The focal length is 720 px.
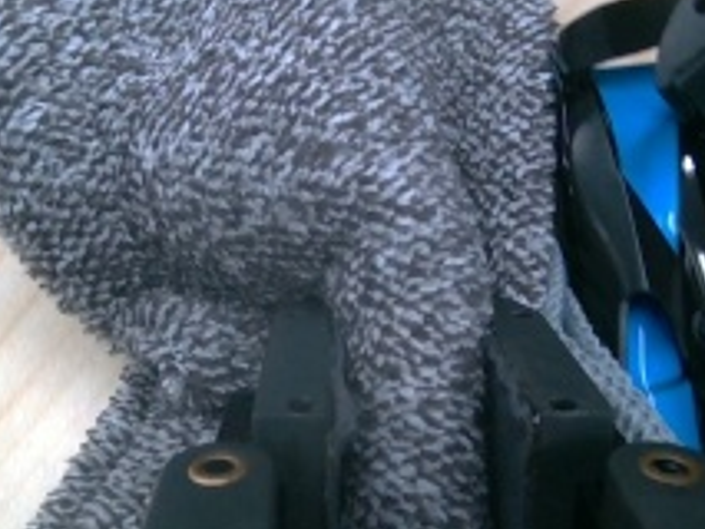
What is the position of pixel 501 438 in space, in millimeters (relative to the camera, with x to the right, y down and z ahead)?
(15, 18, 74)

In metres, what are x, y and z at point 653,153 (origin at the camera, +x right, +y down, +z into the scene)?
(0.046, -0.017, 0.111)

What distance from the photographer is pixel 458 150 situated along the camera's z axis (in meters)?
0.10

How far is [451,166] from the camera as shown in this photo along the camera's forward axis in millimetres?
89

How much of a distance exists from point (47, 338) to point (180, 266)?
5.0 cm

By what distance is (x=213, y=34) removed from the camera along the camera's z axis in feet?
0.30

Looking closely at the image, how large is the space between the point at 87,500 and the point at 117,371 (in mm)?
36

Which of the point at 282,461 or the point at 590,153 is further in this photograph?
the point at 590,153

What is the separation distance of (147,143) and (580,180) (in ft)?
0.19

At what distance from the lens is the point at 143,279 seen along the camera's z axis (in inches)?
3.56

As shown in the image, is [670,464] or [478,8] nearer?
[670,464]

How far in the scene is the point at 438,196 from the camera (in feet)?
0.27

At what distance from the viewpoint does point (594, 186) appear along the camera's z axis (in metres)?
0.10

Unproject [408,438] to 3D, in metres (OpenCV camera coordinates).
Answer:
(0.006, 0.018, 0.075)

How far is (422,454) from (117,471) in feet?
0.13

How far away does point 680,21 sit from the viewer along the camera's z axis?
0.11 metres

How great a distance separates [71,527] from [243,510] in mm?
38

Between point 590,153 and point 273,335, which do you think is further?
point 590,153

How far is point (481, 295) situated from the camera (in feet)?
0.27

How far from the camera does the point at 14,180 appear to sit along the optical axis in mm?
86

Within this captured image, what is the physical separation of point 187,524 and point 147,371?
0.04m
